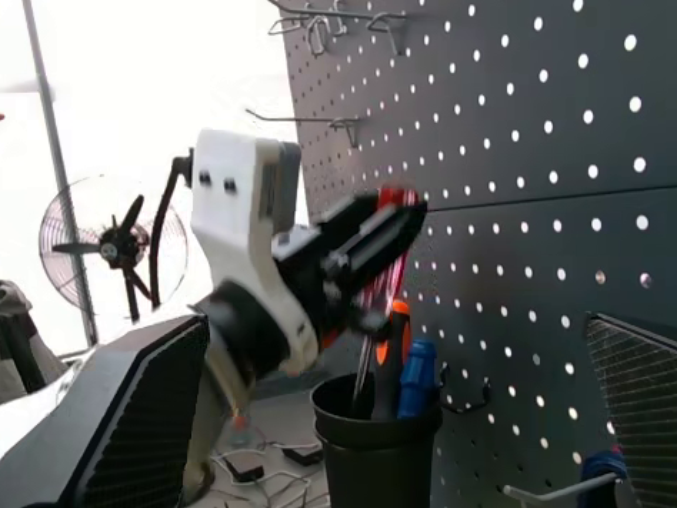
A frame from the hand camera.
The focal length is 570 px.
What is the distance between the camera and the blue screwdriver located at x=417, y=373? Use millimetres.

341 mm

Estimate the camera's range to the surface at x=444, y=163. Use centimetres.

35.1 cm

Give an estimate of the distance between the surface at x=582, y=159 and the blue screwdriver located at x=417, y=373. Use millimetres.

160 mm

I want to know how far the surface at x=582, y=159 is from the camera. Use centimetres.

24.5 cm

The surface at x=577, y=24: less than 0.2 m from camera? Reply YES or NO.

NO

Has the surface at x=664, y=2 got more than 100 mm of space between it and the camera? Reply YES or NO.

YES

